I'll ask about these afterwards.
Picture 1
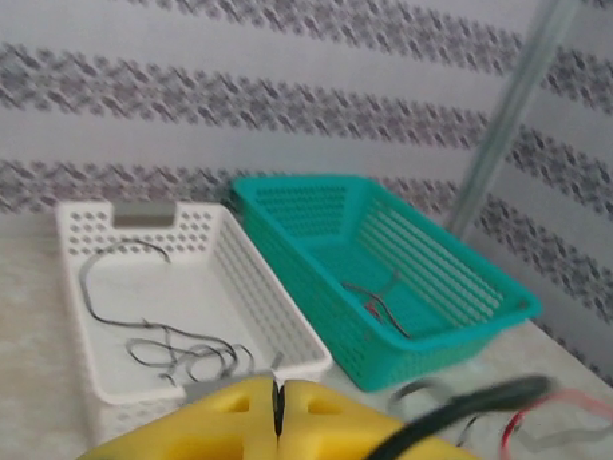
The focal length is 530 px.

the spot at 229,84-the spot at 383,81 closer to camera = The spot at 229,84
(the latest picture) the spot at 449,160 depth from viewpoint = 937 mm
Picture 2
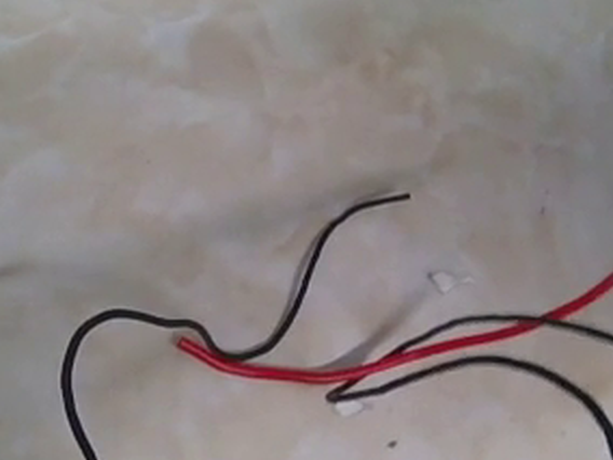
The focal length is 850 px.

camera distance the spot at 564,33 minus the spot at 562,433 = 57 mm
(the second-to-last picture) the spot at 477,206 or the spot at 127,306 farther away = The spot at 477,206
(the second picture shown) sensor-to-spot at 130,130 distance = 213 mm
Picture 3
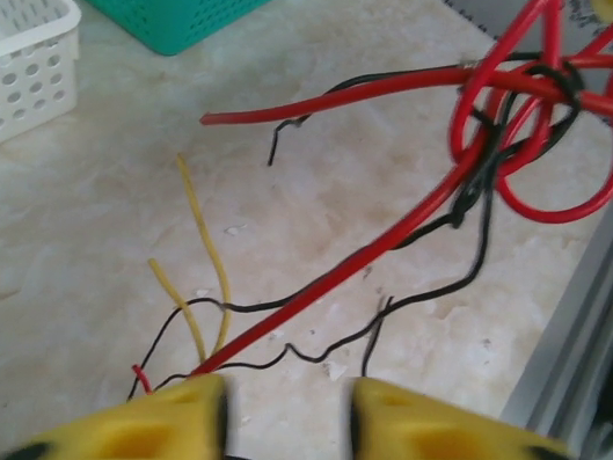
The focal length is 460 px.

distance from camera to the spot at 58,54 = 275 mm
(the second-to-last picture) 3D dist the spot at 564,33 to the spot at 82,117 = 188 mm
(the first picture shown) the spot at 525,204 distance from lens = 911 mm
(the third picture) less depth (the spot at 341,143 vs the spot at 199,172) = The spot at 199,172
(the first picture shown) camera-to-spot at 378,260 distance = 820 mm
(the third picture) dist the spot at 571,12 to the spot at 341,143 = 388 mm
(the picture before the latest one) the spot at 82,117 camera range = 208 mm
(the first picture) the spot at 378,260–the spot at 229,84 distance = 347 mm
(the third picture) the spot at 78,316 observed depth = 256 mm
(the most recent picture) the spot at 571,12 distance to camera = 563 mm
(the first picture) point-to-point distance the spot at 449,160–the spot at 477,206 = 115 mm
